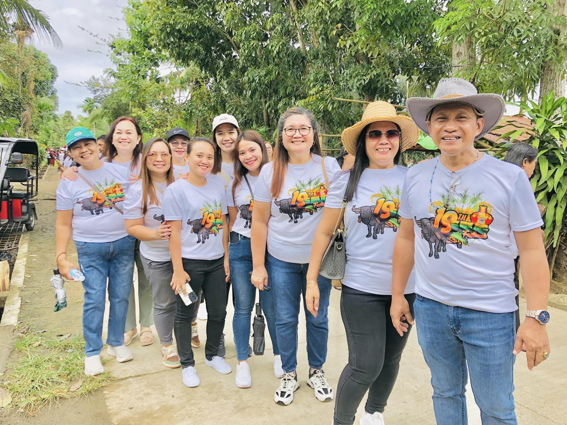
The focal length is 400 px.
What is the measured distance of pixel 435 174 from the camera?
179 centimetres

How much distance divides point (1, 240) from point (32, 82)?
2498 cm

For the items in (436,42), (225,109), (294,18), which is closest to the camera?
(436,42)

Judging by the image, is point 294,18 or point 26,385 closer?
point 26,385

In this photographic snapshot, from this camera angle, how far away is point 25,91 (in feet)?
86.5

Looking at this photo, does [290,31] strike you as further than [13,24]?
No

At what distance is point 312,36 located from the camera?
9.30 m

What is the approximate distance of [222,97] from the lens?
12.4 metres

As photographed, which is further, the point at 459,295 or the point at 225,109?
the point at 225,109

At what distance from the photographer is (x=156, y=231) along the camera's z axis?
3.00 meters

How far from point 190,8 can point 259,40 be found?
2460 millimetres

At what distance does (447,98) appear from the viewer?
166cm

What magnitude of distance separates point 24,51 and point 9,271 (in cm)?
2642

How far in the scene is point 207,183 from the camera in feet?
10.2

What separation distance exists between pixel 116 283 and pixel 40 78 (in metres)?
37.3

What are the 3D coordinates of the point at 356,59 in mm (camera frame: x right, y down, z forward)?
(1538, -3237, 8438)

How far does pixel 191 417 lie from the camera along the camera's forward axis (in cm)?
262

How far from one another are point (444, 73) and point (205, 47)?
6526 millimetres

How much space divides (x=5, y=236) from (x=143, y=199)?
7470mm

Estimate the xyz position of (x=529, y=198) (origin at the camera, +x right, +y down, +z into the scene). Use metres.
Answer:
(0.95, -0.06, 1.55)

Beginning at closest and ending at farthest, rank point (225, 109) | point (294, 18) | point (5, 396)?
point (5, 396)
point (294, 18)
point (225, 109)

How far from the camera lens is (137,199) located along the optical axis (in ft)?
10.4

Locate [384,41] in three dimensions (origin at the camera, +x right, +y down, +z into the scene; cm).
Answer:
(181, -308, 720)
